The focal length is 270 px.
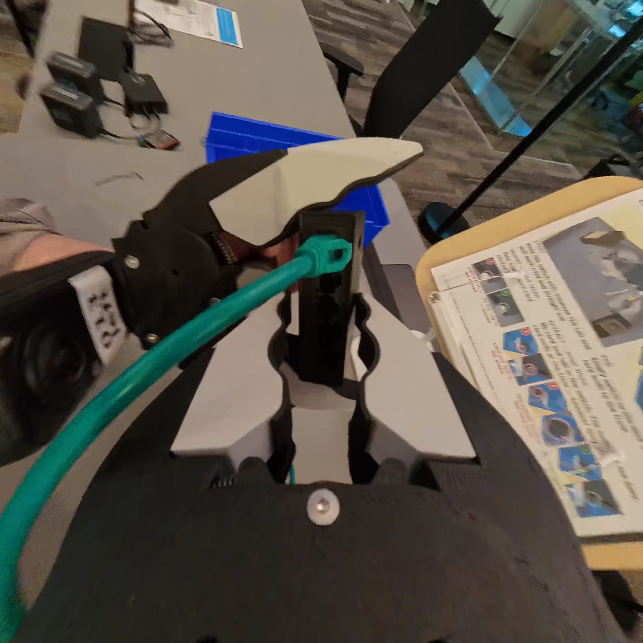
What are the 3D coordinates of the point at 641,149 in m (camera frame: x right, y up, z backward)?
(4.785, 2.564, -4.030)

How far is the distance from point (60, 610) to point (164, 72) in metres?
1.005

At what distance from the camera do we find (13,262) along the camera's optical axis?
7.77 inches

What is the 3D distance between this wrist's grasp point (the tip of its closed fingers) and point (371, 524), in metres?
0.117

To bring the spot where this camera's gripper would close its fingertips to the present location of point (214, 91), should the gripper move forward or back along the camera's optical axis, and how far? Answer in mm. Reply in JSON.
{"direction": "forward", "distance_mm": 563}

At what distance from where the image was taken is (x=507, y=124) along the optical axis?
2.721m

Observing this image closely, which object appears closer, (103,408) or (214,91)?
(103,408)

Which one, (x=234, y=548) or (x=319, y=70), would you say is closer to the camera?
(x=234, y=548)

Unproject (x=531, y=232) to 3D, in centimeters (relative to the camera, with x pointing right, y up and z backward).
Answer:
(23.5, 10.0, -30.2)

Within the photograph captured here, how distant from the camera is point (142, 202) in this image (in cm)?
45.2

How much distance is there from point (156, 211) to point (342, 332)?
0.332ft

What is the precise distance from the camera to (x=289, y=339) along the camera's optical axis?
0.147 metres

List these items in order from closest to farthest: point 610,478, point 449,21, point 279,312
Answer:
point 279,312 < point 610,478 < point 449,21

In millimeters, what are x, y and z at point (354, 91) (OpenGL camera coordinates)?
(284, 1979, -2322)

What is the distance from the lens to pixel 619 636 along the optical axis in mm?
40

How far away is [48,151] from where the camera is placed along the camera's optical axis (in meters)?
0.436

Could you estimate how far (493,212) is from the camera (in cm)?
220.5

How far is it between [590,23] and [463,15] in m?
2.627

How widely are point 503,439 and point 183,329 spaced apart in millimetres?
86

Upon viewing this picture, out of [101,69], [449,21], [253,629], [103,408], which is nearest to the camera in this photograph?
[253,629]

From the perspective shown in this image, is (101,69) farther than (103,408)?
Yes

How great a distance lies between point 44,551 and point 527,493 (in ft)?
1.370

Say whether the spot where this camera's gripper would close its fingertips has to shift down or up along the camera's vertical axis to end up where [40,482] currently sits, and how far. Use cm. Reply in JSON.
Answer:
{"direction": "down", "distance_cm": 5.0}

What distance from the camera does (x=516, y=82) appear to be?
142.70 inches

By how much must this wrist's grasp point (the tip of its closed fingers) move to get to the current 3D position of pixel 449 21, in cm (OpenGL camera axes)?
(40.6, 93.9, -70.7)

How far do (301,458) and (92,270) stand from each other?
0.335 m

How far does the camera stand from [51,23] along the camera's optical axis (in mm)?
638
